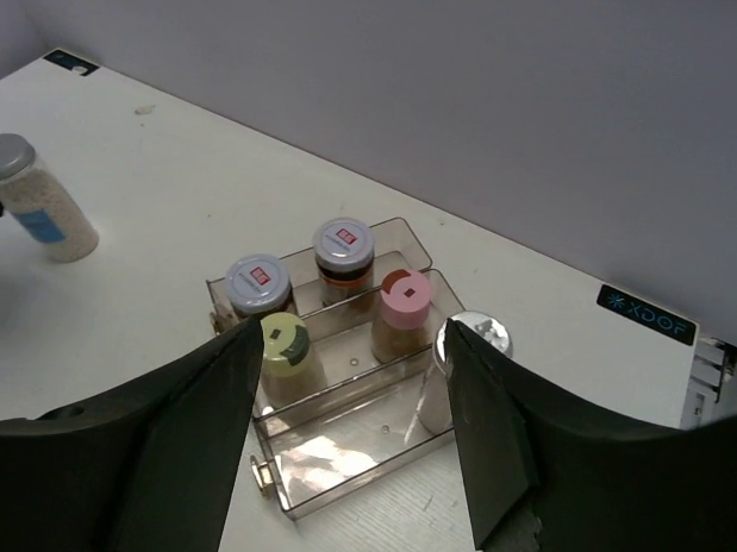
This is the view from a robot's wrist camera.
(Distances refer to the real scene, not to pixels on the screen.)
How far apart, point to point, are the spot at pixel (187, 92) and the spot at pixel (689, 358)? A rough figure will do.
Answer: 0.78m
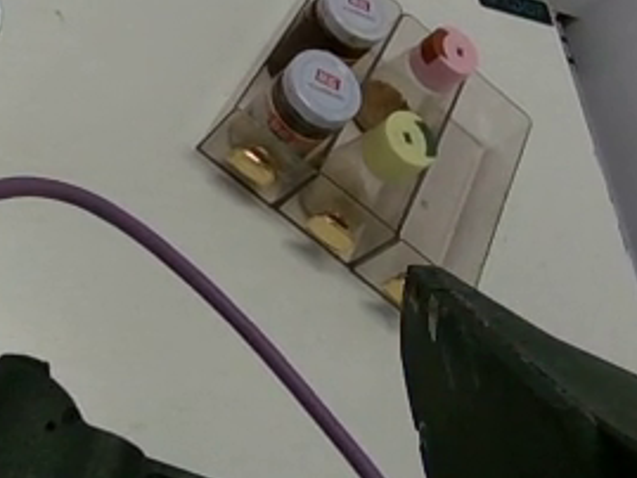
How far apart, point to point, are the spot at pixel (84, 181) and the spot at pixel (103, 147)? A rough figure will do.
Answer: 0.03m
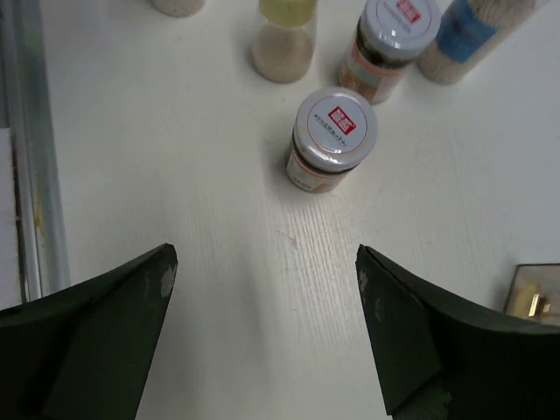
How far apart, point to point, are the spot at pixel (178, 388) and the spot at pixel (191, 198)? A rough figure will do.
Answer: 0.17m
